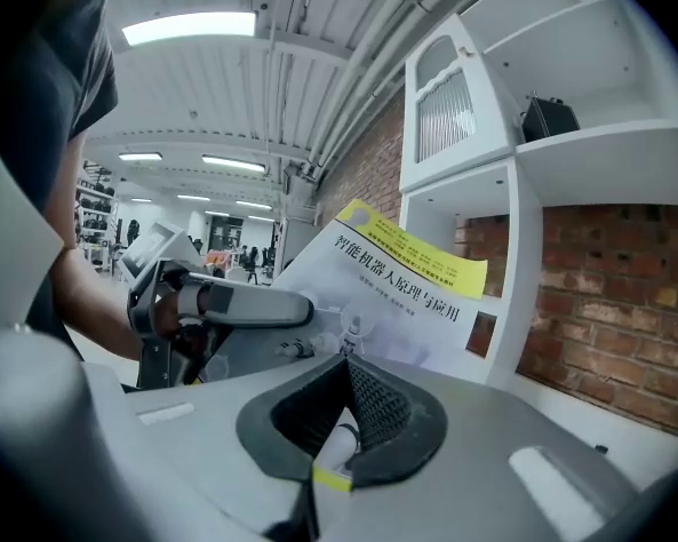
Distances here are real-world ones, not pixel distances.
Operator: Measure the straight-line distance from point [375, 159] to point [250, 210]. Round it.
Robot: Around 343 centimeters.
Operator: Does the camera see point [250, 210] at a greater distance than point [302, 286]? (yes/no)
Robot: Yes
Operator: Are the camera and point [318, 191] separated by more than 880 centimeters? (yes/no)
Robot: No
Operator: Need depth of point [305, 189] from the camera. Round it.
Robot: I'd estimate 366 centimeters.
Operator: Do you think point [289, 245] or point [375, 159] is closer to the camera?
Robot: That would be point [375, 159].
Operator: Along the viewing direction, how far away is point [382, 176]? Round it.
Robot: Roughly 116 centimeters from the viewpoint.
